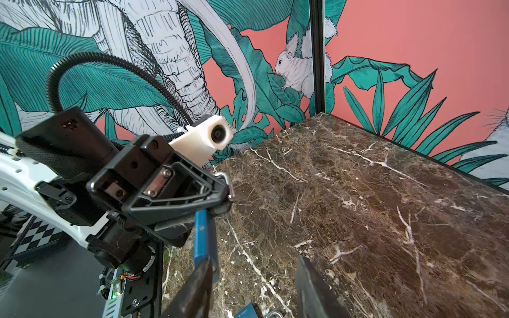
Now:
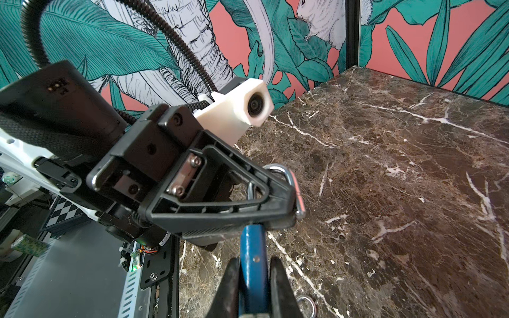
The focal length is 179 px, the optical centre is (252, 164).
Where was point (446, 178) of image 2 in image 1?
[383, 210]
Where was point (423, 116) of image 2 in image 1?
[370, 159]
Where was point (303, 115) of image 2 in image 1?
[279, 151]
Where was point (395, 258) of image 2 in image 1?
[346, 276]
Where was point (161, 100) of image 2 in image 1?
[152, 131]
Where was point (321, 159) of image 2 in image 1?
[293, 191]
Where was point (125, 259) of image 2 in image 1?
[104, 287]
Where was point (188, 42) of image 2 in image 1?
[182, 86]
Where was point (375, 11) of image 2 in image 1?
[335, 74]
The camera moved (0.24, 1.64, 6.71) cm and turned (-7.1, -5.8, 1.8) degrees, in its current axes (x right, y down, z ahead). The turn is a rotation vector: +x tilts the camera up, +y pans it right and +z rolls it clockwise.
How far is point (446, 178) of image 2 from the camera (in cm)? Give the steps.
Match in image 1: (383, 210)
Lens distortion: small
Without the rotation = (383, 210) rotated by (7.1, 5.8, -1.8) degrees = (411, 185)
Disparity in x = 411 - 446 = -35 px
Pixels from centre = 411 - 252 = 159 px
Depth = (focal length · move right - pixels from centre · move ahead) / disparity = (179 · 0.24 - 159 · 6.71) / (-35) = (42.96 - 1066.89) / (-35) = -1023.93 / (-35) = 29.3 cm
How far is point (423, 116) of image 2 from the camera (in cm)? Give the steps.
Match in image 1: (370, 159)
Lens distortion: small
Without the rotation = (370, 159) rotated by (7.1, 5.8, -1.8) degrees = (399, 131)
Disparity in x = 399 - 423 = -24 px
Pixels from centre = 399 - 252 = 147 px
Depth = (focal length · move right - pixels from centre · move ahead) / disparity = (179 · 0.24 - 147 · 6.71) / (-24) = (42.96 - 986.37) / (-24) = -943.41 / (-24) = 39.3 cm
